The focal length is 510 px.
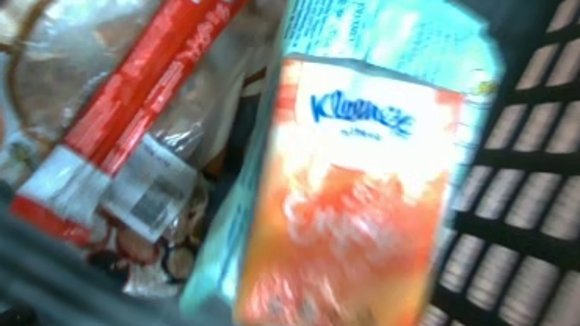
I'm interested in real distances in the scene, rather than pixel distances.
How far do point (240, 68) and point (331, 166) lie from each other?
126 mm

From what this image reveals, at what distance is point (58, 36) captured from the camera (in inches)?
9.57

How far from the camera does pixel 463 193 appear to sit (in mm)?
255

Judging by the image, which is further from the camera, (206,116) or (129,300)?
(129,300)

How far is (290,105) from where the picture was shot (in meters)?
0.13

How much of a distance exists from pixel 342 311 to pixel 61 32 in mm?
193

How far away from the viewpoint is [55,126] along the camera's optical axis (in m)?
0.22

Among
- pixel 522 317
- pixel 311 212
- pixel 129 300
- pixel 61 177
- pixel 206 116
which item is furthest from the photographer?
pixel 129 300

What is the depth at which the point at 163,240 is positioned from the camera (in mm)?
238

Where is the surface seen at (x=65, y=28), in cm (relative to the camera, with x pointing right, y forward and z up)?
(-10.7, 24.5, 6.4)

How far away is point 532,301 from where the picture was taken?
0.18m

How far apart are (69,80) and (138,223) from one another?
2.82 inches

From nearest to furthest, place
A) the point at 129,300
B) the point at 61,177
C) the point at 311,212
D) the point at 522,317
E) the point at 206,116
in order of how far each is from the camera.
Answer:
the point at 311,212 → the point at 522,317 → the point at 61,177 → the point at 206,116 → the point at 129,300

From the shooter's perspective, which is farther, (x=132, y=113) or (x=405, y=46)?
(x=132, y=113)

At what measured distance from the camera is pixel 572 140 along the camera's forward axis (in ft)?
0.66

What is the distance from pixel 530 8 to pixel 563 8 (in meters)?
0.02

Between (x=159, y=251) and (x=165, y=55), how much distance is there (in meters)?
0.09

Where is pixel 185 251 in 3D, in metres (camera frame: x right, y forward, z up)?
(-0.049, 0.242, -0.042)

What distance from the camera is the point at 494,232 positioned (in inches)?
8.55

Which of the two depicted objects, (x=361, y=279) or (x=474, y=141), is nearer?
(x=361, y=279)

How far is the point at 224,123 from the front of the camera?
0.24 m

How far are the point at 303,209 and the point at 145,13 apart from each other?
6.19 inches

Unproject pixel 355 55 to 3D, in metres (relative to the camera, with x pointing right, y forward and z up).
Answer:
(0.017, 0.134, 0.028)
